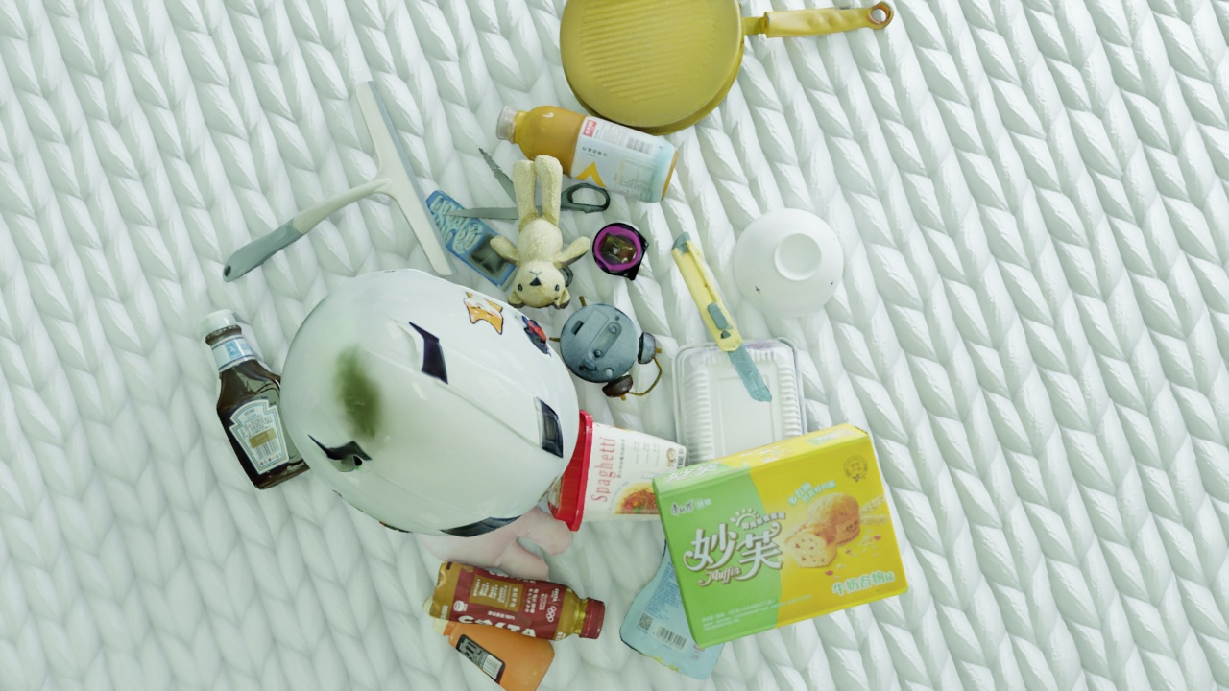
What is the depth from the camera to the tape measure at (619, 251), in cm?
93.7
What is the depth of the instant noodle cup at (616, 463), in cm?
90.7
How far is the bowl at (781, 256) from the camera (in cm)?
91.9
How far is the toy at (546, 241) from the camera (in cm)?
90.1
